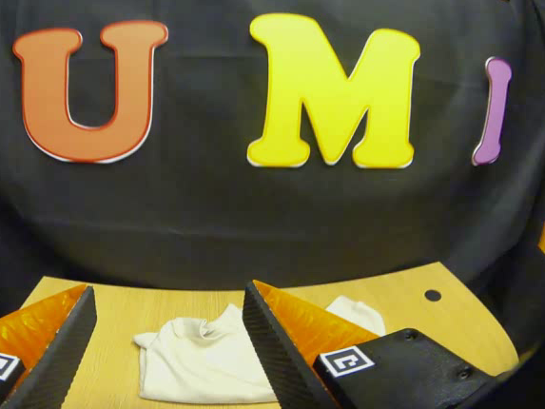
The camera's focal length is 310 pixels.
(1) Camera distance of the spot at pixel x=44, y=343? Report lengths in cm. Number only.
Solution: 7.7
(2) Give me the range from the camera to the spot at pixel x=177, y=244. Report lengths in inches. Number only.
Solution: 23.8
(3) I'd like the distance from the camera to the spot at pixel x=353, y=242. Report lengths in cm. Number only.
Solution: 70.6
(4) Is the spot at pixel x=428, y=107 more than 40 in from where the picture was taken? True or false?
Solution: False.
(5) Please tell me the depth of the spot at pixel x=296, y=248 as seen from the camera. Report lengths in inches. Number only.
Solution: 26.4
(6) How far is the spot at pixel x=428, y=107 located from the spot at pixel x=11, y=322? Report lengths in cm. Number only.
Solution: 78.9
